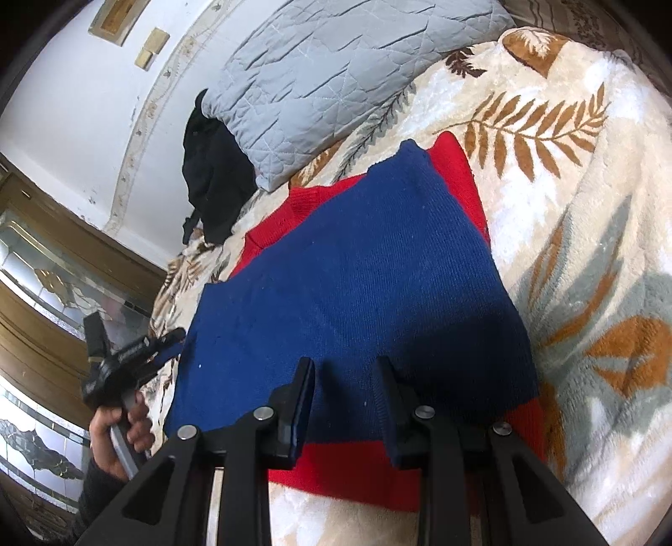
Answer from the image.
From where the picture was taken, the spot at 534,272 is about 9.8 cm away.
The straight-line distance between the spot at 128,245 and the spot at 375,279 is 158.8 cm.
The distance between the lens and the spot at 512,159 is 13.4 cm.
